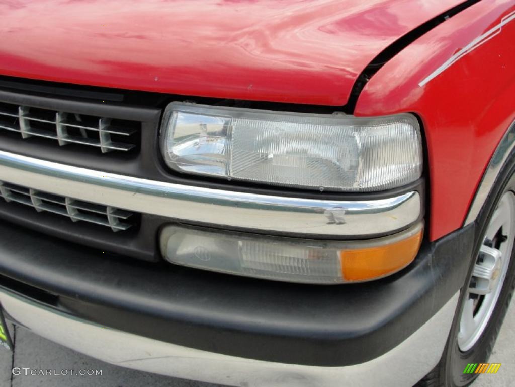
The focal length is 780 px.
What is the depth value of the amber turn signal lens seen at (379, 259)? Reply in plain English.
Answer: It's about 1.32 metres away.
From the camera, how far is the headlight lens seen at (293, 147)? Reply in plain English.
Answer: Depth: 1.28 metres.
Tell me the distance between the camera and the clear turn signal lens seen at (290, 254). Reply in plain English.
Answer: Maybe 1.33 metres.
